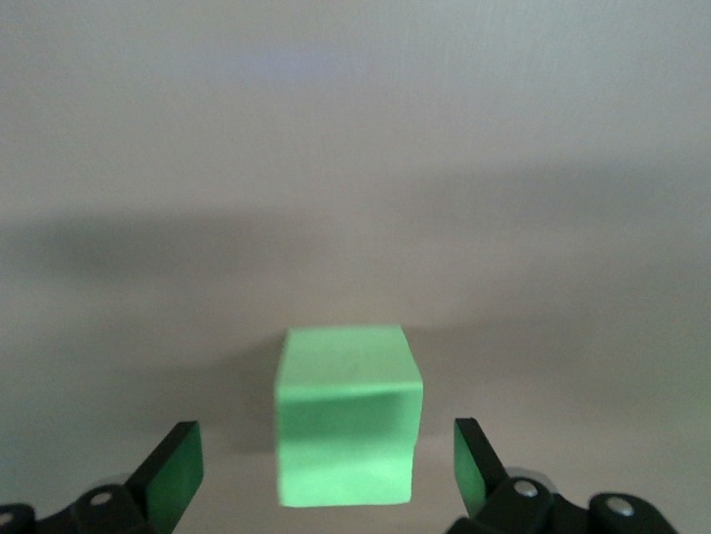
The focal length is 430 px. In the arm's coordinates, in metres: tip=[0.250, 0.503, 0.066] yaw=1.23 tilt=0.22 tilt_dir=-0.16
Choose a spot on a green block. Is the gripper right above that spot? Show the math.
Green block: pixel (349, 381)
Going straight down, the gripper lands at: (330, 418)
Gap right in the picture ≈ 0.007 m
Gap up in the picture ≈ 0.012 m
Picture right, in the arm's axes = (cos(yaw), sin(yaw)) = (cos(1.23), sin(1.23)) = (0.334, 0.942)
Picture up, in the arm's axes = (-sin(yaw), cos(yaw)) = (-0.942, 0.334)
Move = gap right * picture right + gap up * picture up = 0.007 * (0.334, 0.942) + 0.012 * (-0.942, 0.334) = (-0.009, 0.011) m
New position = tip + move = (0.250, 0.503) + (-0.009, 0.011) = (0.241, 0.514) m
Length of the move = sqrt((-0.009)^2 + 0.011^2) = 0.014 m
Lined up (within 0.02 m)? 0.014 < 0.02, so yes
